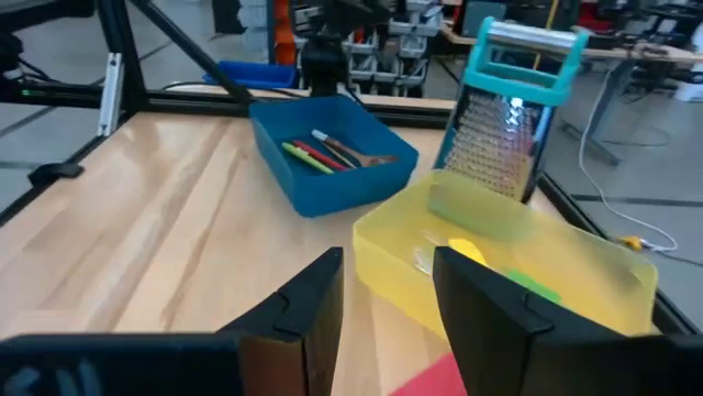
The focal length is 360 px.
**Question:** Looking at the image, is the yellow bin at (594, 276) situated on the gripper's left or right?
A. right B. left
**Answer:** A

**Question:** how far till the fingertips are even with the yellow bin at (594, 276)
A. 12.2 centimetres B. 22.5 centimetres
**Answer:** B

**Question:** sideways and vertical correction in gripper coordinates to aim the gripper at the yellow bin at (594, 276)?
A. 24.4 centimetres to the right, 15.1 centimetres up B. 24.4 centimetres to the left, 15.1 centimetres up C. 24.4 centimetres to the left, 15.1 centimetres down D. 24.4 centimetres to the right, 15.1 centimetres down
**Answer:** D

